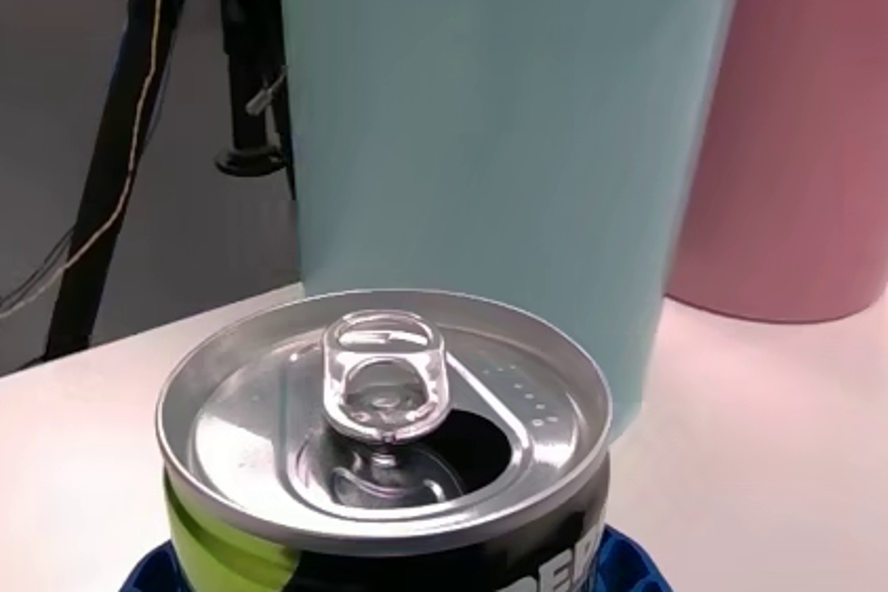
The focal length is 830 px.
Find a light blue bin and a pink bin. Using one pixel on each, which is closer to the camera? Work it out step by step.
Light blue bin: at (527, 49), depth ≈ 22.3 cm
Pink bin: at (804, 175), depth ≈ 35.8 cm
Compare the depths: 22.3 < 35.8
Closer: light blue bin
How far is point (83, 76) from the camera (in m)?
3.336
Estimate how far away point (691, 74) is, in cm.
24.7
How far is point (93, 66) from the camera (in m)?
3.441
